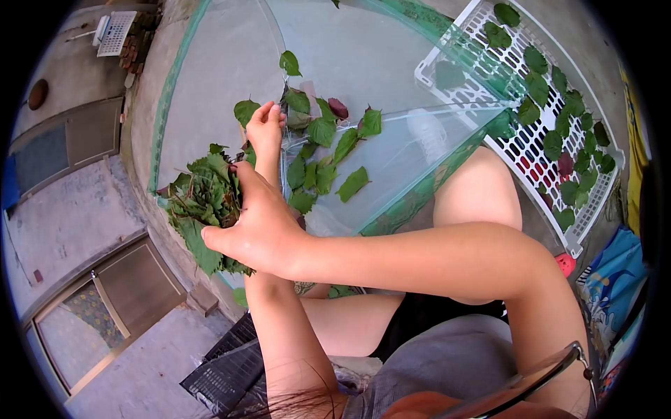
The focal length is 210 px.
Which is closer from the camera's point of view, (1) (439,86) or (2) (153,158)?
(1) (439,86)

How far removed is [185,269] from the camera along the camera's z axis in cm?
175.1

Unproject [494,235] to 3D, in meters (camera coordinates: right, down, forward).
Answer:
(0.138, 0.018, 0.142)

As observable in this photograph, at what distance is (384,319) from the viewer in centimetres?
46.9

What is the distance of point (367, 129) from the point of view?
1.128 feet

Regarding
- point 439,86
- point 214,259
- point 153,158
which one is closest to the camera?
point 214,259

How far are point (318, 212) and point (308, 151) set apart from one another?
15.2 centimetres

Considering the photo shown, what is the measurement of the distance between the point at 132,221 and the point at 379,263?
8.813ft

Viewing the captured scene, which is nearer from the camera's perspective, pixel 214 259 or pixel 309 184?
pixel 214 259

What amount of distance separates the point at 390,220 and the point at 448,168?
9.2 cm

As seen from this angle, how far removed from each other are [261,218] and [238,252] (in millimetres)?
35

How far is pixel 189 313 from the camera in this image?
59.67 inches

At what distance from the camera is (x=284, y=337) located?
0.249m

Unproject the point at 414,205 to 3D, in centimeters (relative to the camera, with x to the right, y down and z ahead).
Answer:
(9.4, -0.9, 22.8)

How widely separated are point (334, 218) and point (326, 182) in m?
0.094

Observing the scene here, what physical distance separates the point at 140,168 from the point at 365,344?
101.65 inches

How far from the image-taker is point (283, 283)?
329 millimetres

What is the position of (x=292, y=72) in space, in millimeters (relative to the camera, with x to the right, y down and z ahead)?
(-82, -299, 375)

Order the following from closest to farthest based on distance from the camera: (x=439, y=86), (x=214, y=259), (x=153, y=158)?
(x=214, y=259), (x=439, y=86), (x=153, y=158)

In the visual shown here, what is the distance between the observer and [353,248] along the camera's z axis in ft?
0.539

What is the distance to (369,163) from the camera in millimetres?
312

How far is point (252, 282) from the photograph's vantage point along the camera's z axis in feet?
0.990
